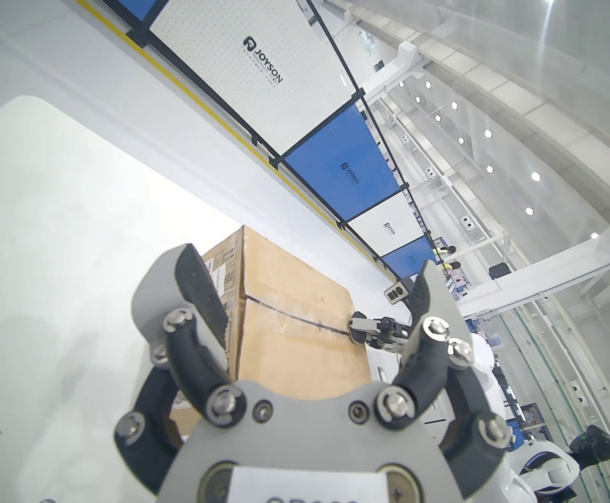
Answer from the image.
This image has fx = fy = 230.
Camera distance of point (457, 186) in metres? Leave out the unit.
Answer:
6.3
Work out whether point (61, 297) or point (412, 244) is the more distant one.
Answer:
point (412, 244)
I need to know if point (549, 203) is closer than 8 m to the camera. Return a boolean.
Answer:
True
